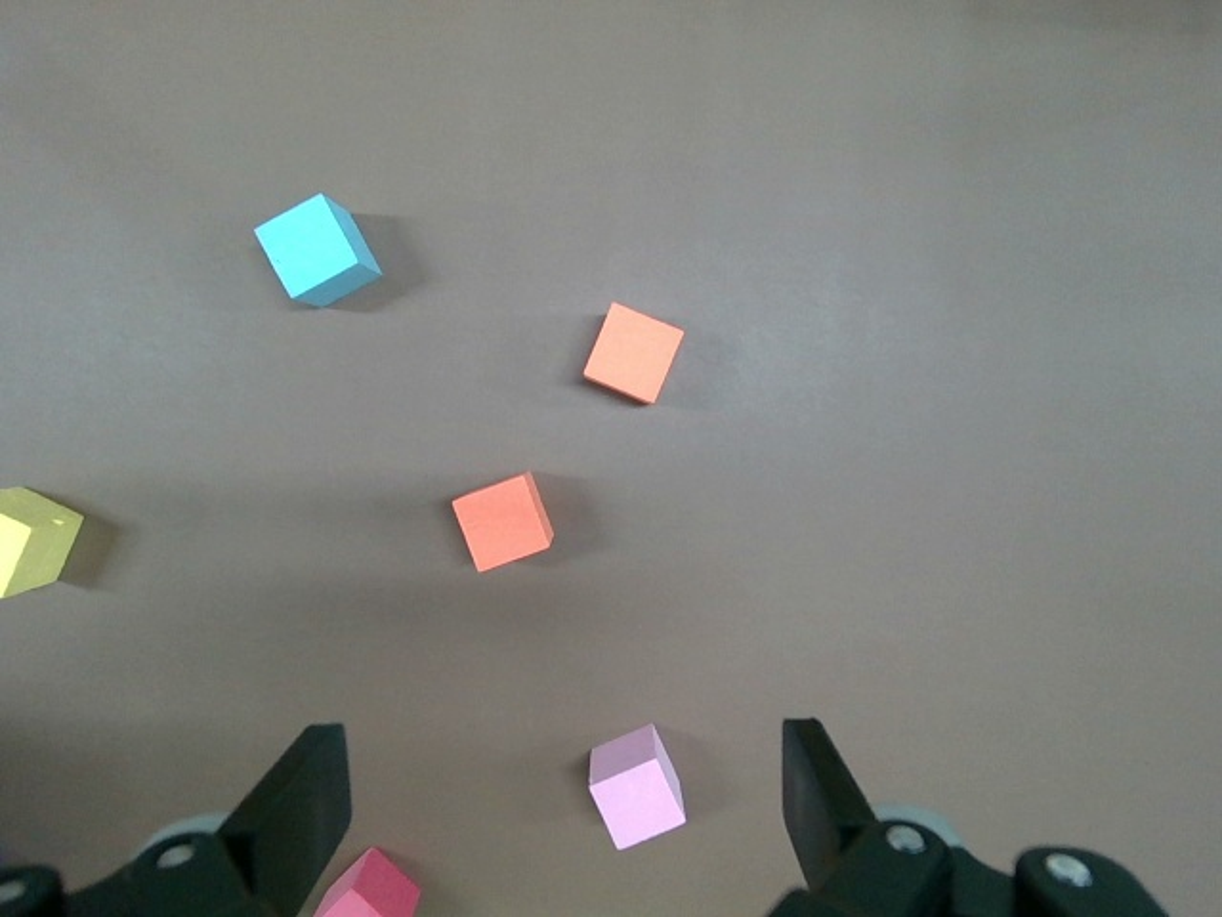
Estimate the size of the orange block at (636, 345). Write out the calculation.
Actual size ≈ 6.0 cm
Edge pixels: (618, 390), (649, 316)
Size in the image = sqrt((649 - 618)^2 + (390 - 316)^2) = 80 px
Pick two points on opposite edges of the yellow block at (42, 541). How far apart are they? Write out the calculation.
Actual size ≈ 7.3 cm
Edge pixels: (42, 497), (42, 585)
Size in the image = 585 - 497 = 88 px
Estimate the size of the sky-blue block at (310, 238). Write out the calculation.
Actual size ≈ 7.3 cm
Edge pixels: (294, 208), (341, 296)
Size in the image = sqrt((341 - 294)^2 + (296 - 208)^2) = 100 px
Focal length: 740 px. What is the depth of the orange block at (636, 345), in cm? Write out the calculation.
Depth = focal length * actual size / size in the image = 740 * 6.0 / 80 = 55.5 cm
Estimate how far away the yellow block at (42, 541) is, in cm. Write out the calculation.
Depth = focal length * actual size / size in the image = 740 * 7.3 / 88 = 61.4 cm
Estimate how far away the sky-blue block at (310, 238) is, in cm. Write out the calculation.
Depth = focal length * actual size / size in the image = 740 * 7.3 / 100 = 54.0 cm
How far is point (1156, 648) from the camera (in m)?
0.643
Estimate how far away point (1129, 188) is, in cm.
61.4
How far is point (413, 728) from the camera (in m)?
0.642
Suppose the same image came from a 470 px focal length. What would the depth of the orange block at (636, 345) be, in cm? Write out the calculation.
Depth = focal length * actual size / size in the image = 470 * 6.0 / 80 = 35.2 cm
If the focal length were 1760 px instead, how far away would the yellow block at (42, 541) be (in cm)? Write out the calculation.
Depth = focal length * actual size / size in the image = 1760 * 7.3 / 88 = 146.0 cm
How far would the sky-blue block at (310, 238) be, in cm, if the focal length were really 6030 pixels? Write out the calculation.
Depth = focal length * actual size / size in the image = 6030 * 7.3 / 100 = 440.2 cm
